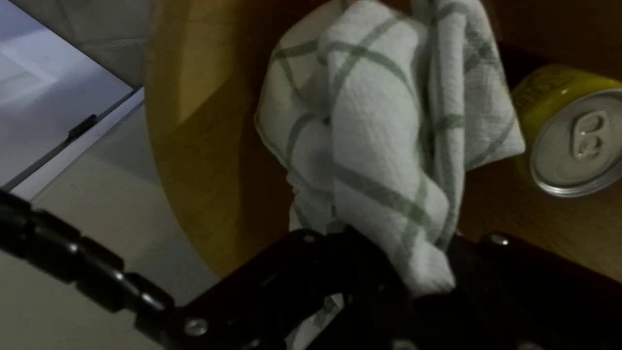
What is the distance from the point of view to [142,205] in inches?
18.73

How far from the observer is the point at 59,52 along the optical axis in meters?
0.825

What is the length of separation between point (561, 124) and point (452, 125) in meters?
0.081

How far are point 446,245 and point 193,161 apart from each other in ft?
0.369

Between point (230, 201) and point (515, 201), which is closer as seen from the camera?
point (230, 201)

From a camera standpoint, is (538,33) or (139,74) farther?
(139,74)

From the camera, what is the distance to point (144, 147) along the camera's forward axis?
24.95 inches

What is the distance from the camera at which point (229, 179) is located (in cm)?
18.7

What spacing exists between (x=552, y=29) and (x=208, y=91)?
0.773ft

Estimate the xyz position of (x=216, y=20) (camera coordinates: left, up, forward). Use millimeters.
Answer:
(38, 62, 142)

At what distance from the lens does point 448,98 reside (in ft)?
0.374

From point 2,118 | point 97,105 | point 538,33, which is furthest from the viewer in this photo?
point 97,105

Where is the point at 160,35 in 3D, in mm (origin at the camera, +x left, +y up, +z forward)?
(54, 50, 128)

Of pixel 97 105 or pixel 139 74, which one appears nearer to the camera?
pixel 97 105

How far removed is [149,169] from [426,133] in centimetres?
53.5

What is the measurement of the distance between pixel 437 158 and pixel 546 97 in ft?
0.281

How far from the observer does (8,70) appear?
2.239 feet

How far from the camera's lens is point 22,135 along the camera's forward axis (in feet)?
1.955

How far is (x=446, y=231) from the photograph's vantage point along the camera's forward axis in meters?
0.111

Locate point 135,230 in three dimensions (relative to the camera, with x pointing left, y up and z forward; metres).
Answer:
(0.215, -0.065, 0.432)

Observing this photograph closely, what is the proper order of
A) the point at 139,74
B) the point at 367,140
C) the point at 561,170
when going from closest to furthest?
the point at 367,140 → the point at 561,170 → the point at 139,74

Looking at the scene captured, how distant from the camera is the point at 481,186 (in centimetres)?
28.5

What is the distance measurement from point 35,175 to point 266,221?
0.513 m
